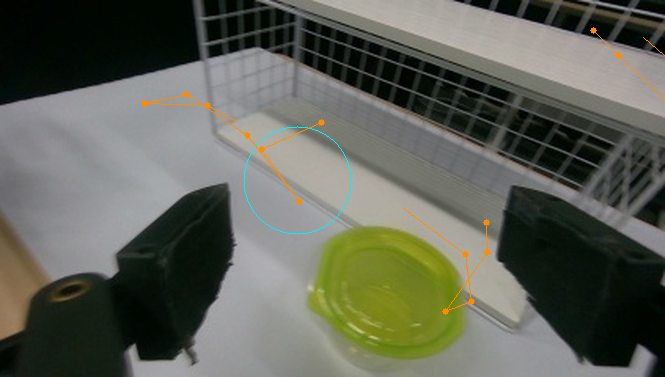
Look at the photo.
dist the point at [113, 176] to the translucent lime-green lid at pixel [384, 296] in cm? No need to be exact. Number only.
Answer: 32
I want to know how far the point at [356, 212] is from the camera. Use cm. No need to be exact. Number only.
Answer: 36
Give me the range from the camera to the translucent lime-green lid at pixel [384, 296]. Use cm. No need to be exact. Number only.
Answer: 24
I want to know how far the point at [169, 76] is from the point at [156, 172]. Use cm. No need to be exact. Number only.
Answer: 26
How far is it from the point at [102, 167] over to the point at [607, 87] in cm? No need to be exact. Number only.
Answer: 46
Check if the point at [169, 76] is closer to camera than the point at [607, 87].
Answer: no
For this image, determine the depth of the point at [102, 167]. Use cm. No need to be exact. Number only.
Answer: 38
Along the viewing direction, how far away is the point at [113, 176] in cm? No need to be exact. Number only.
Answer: 37
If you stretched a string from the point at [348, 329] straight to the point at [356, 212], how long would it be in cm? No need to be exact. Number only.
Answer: 16
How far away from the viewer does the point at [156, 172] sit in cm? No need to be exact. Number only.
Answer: 39
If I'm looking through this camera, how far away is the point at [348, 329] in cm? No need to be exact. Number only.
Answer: 21
